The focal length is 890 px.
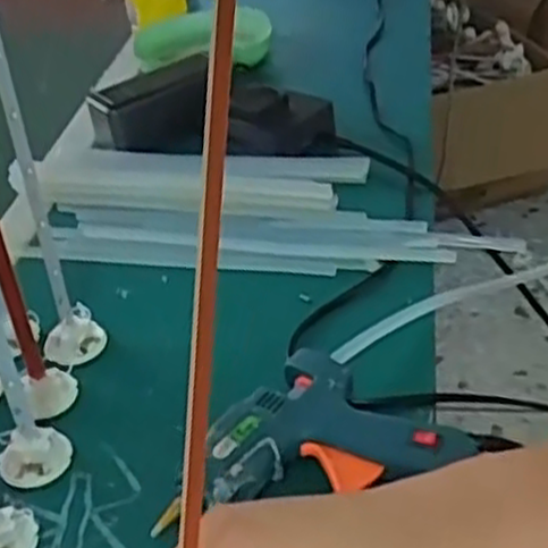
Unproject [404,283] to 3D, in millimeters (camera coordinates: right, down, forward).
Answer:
(82, 6, 567)

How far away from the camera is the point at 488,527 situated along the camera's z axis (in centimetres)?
26.0

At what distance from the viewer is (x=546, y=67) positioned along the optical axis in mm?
1725

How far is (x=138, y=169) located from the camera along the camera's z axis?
677 millimetres

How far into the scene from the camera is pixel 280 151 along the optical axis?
682mm

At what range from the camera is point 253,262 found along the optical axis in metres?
0.600

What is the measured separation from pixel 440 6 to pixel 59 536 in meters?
1.624

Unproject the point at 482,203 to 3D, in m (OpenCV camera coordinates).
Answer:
(0.430, -0.145, 1.869)

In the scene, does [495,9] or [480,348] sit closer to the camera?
[480,348]

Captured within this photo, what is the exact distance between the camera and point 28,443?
458 millimetres

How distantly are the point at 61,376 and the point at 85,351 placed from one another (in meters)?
0.031

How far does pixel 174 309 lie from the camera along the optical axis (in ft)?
1.858

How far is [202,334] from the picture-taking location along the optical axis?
0.195 meters

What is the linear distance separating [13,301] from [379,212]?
267 millimetres

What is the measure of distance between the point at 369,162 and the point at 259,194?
93 mm

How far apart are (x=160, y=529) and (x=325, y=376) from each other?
0.385 feet

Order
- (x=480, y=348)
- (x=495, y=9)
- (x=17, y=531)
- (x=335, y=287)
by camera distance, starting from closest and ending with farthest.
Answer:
(x=17, y=531) → (x=335, y=287) → (x=480, y=348) → (x=495, y=9)

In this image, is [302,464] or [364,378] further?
[364,378]

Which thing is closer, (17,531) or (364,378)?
(17,531)

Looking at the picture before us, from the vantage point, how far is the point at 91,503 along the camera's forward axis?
44.5cm

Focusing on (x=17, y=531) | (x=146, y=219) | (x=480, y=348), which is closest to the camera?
(x=17, y=531)

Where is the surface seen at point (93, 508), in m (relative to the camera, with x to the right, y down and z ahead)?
(-0.091, 0.118, 0.442)

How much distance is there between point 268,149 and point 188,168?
65mm
